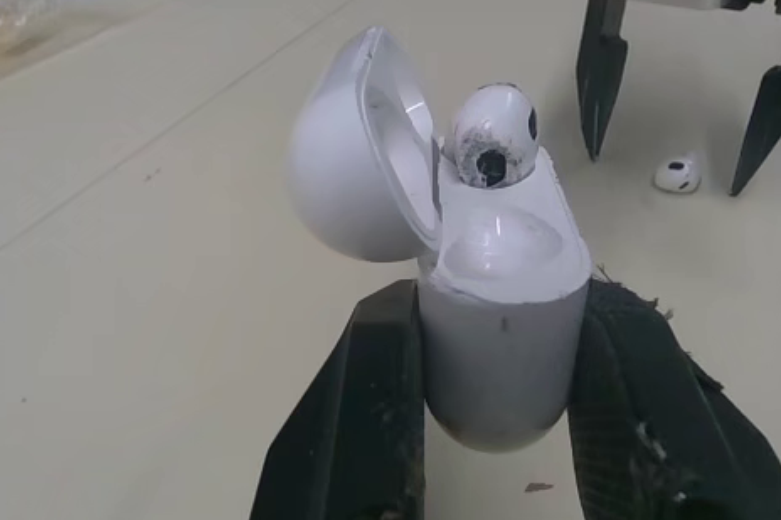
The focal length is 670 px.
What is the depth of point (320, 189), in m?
0.07
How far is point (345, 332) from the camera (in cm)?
7.6
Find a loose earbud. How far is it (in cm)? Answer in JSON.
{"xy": [675, 174], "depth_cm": 27.0}
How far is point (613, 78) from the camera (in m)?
0.27
